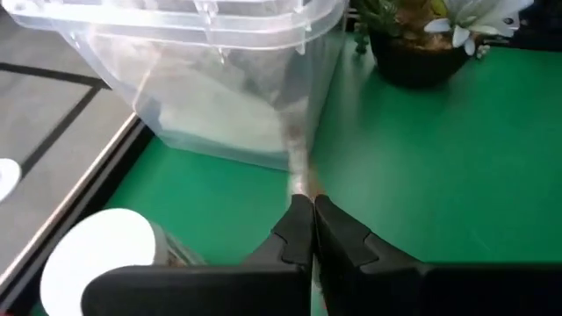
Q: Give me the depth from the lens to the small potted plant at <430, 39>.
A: ~22.2 centimetres
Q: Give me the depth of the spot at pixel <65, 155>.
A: ~131.6 centimetres
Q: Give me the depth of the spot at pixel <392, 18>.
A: ~22.2 centimetres
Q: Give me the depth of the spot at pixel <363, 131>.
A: ~26.4 centimetres
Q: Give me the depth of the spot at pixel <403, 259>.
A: ~6.0 centimetres
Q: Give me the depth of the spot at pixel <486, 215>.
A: ~21.0 centimetres
